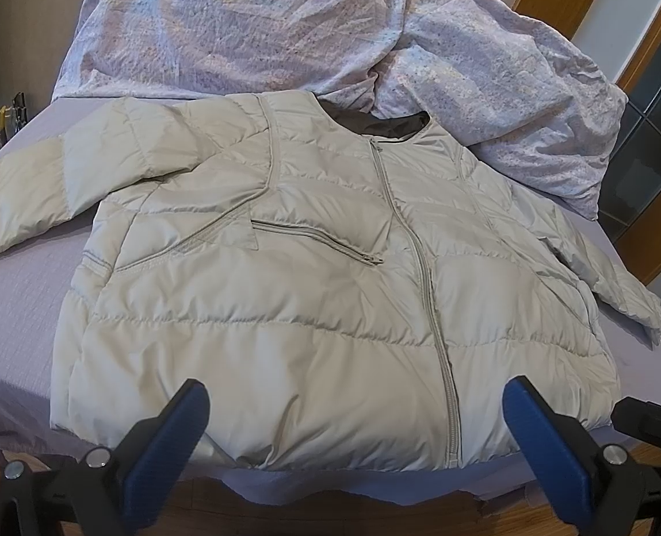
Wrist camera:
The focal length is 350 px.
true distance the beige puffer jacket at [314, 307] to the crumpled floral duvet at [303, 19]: 49.0 cm
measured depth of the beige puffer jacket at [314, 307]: 23.8 cm
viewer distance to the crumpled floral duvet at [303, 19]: 47.1 cm
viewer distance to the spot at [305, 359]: 21.0 cm
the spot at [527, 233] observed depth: 44.3 cm
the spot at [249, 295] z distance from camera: 22.8 cm
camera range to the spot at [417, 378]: 24.0 cm
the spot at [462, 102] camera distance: 55.4 cm
